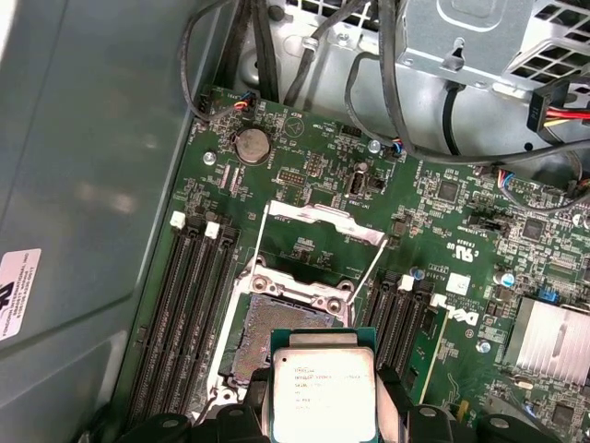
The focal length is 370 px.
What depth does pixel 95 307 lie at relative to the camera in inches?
6.83

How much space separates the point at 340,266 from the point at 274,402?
9.8cm

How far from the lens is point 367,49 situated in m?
0.236

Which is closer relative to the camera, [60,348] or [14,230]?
[14,230]

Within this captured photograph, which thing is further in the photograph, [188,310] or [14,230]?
[188,310]

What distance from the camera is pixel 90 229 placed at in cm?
14.8

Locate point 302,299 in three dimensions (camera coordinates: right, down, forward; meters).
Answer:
(0.005, 0.043, 0.217)

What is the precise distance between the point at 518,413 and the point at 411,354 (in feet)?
0.193

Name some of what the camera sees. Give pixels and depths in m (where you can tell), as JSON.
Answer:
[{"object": "dark socket", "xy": [277, 324]}, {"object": "cpu cover", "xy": [318, 214], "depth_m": 0.219}, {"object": "finned heatsink", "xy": [548, 341], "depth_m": 0.214}]

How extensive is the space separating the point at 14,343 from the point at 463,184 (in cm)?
23.3

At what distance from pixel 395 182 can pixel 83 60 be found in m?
0.171

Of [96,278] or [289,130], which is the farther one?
[289,130]

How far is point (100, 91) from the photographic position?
0.125 m

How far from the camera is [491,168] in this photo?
8.79 inches

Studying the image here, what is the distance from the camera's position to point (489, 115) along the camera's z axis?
23.7cm

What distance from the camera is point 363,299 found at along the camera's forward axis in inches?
8.78

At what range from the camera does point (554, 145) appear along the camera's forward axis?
0.210m

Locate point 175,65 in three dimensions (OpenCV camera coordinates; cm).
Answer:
(-5.8, -8.0, 17.9)
